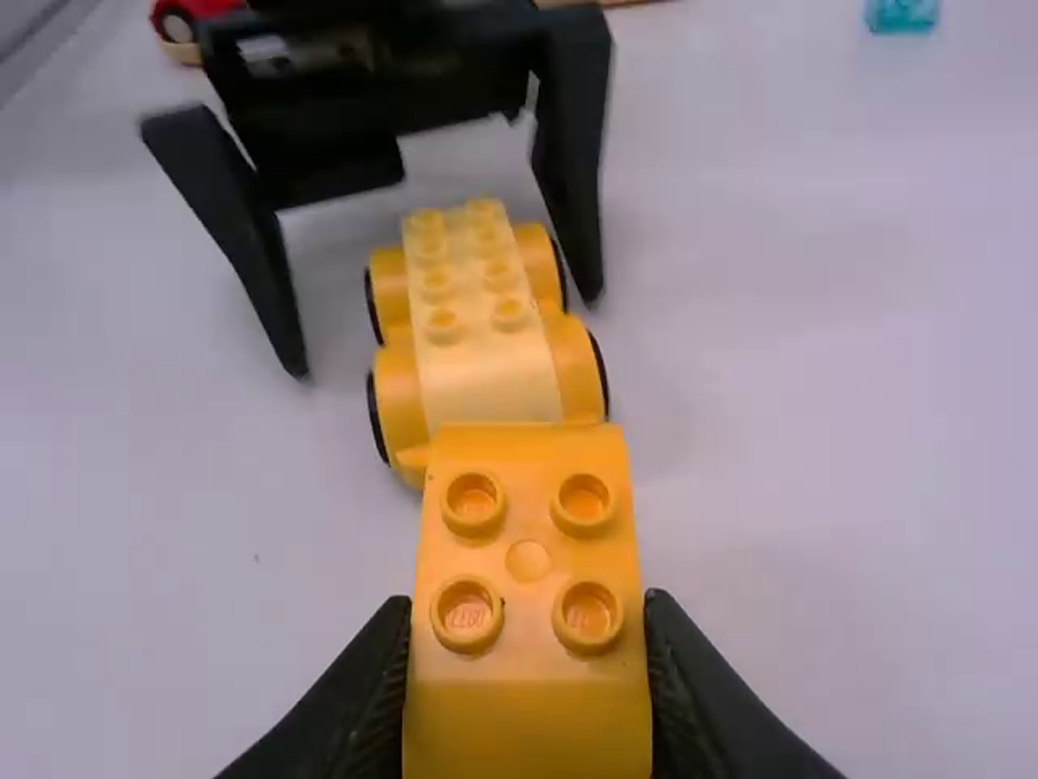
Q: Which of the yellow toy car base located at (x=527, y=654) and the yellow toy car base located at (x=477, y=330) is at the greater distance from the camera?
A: yellow toy car base located at (x=477, y=330)
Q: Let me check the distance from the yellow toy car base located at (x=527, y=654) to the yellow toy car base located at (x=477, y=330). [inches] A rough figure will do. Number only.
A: 4
